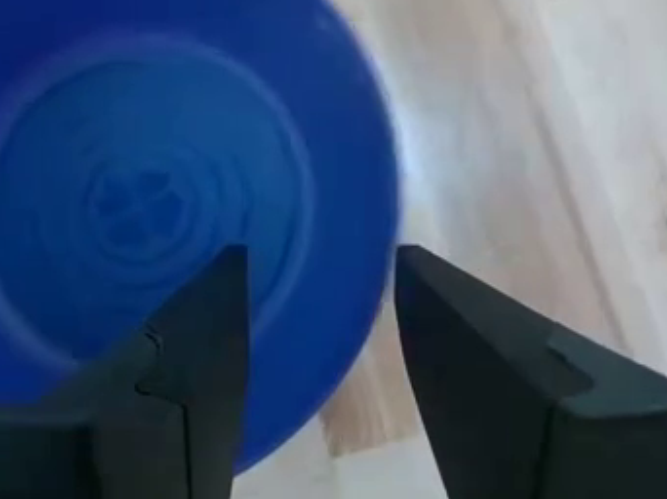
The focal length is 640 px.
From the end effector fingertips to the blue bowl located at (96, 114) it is 0.079 m.
